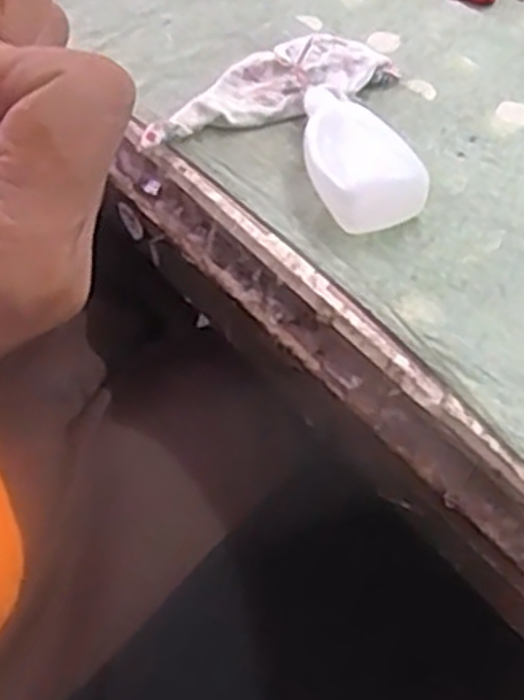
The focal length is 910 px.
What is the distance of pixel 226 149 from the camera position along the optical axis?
16.64 inches

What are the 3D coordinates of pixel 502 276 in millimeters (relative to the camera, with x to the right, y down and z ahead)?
(101, -30, 373)

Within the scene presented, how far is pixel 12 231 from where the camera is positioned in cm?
20.1

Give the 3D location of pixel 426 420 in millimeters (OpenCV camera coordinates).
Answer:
(63, 26, 352)

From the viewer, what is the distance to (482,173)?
409 millimetres

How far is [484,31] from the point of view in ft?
1.55

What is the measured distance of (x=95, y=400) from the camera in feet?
1.46

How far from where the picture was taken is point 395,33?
467mm

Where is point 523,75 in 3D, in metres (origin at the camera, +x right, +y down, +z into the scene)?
(0.137, -0.144, 0.450)

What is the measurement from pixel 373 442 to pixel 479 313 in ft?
0.22

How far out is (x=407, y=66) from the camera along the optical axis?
45.1 centimetres

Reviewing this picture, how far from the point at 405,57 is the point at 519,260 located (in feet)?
0.48

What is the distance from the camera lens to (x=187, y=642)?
427 millimetres

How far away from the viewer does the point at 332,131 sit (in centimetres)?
39.4
